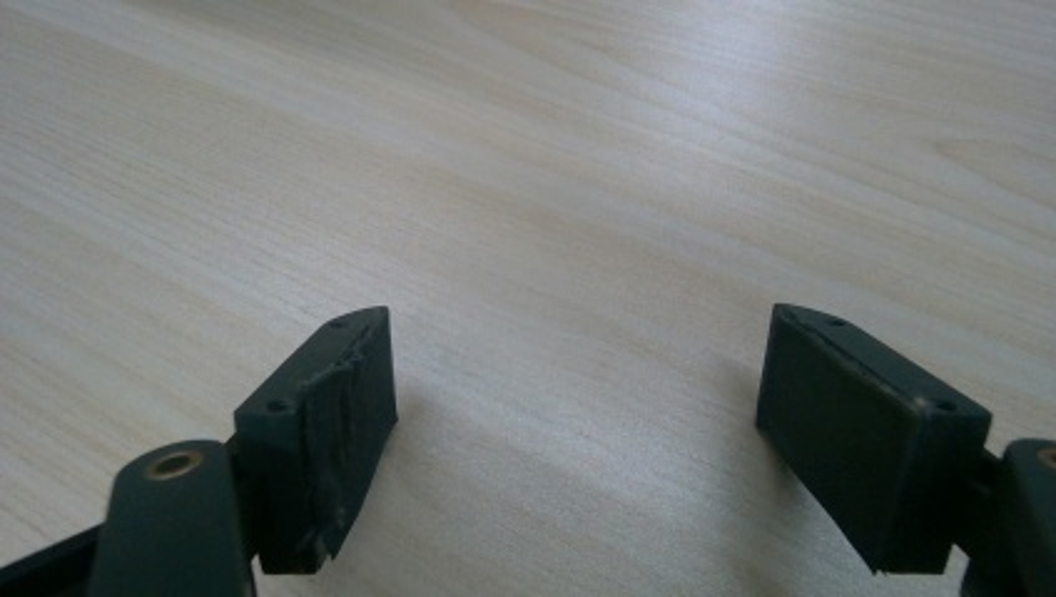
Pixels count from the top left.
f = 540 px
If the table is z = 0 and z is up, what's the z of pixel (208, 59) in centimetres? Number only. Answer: 0.0
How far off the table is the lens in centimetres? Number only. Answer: 10.3
